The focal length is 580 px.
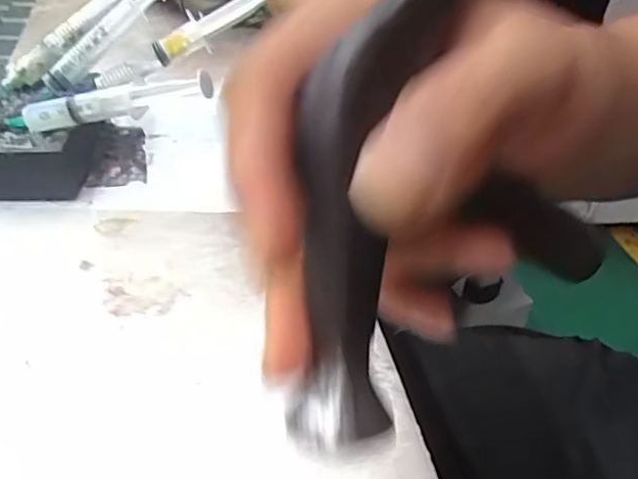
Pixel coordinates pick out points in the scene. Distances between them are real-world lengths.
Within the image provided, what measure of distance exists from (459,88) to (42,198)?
1.070 feet

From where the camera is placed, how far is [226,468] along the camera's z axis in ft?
0.799

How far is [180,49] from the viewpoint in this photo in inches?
16.26

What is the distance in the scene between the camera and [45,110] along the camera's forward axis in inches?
14.83

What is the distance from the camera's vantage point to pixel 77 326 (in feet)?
0.999

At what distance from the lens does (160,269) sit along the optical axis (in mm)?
332

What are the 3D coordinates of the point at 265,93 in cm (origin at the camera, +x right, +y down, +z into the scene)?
(-1.2, -3.4, 14.6)

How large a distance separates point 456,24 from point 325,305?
78 millimetres

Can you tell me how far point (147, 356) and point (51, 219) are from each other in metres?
0.136

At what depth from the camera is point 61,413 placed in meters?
0.257

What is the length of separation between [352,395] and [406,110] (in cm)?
7.0

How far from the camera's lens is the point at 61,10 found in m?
0.697

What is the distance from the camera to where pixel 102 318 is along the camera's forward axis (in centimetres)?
30.3

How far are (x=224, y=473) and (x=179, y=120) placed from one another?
28.7 cm

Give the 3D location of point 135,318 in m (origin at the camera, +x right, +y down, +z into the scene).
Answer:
(-0.095, 0.042, 0.302)

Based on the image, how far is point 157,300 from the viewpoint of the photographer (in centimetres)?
31.4

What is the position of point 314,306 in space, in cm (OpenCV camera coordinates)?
(-0.1, 1.8, 14.9)

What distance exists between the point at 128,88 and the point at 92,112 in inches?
1.14
